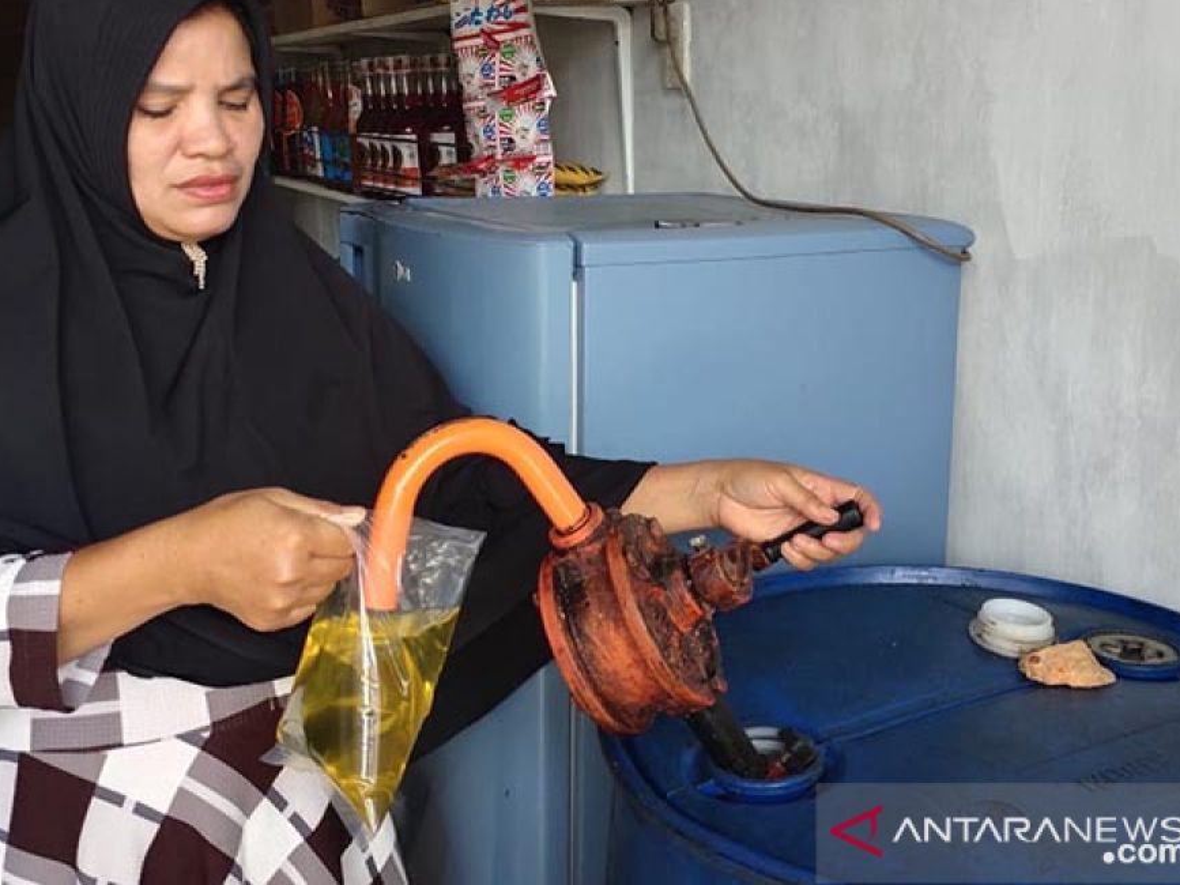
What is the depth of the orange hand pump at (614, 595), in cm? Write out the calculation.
Opposite edges: (423, 437), (860, 531)
Actual size ~ 32.0 cm
Size in pixels = sqrt((860 - 423)**2 + (531 - 437)**2) = 447 px
Focal length ~ 1240 px
Distance from the camera = focal length * actual size / size in pixels = 1240 * 32.0 / 447 = 88.8 cm
